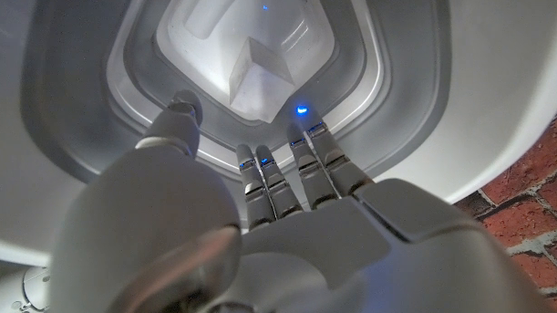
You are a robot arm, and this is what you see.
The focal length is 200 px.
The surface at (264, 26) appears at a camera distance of 0.22 metres.
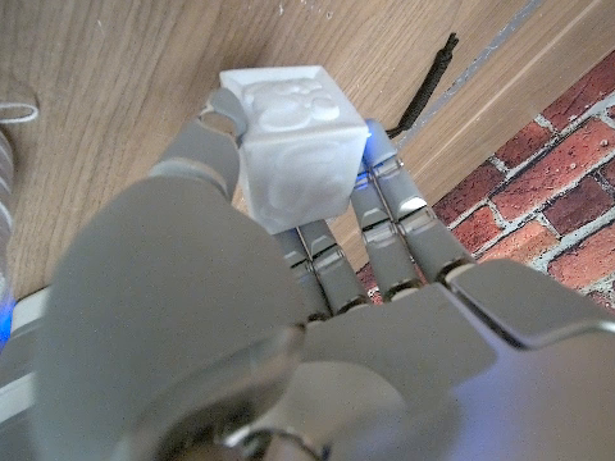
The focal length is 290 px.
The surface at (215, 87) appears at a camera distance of 0.21 metres.
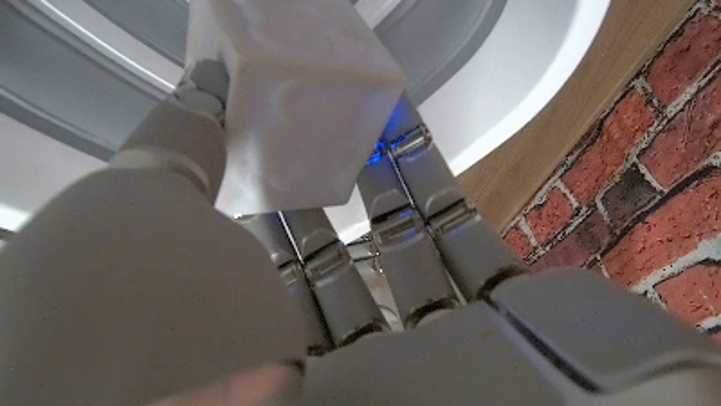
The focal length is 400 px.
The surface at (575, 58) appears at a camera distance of 0.17 metres.
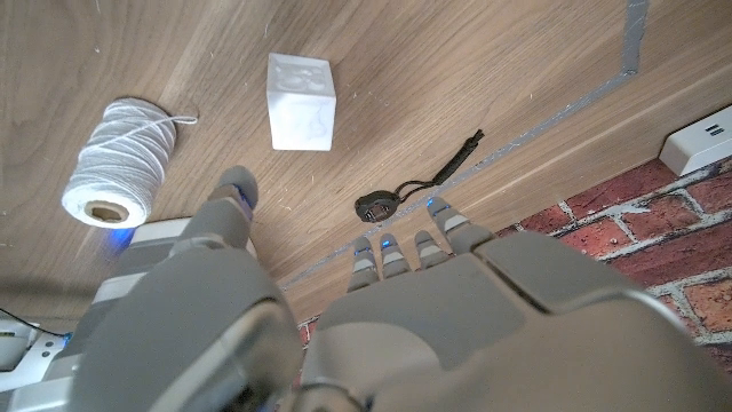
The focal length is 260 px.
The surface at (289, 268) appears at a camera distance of 0.55 metres.
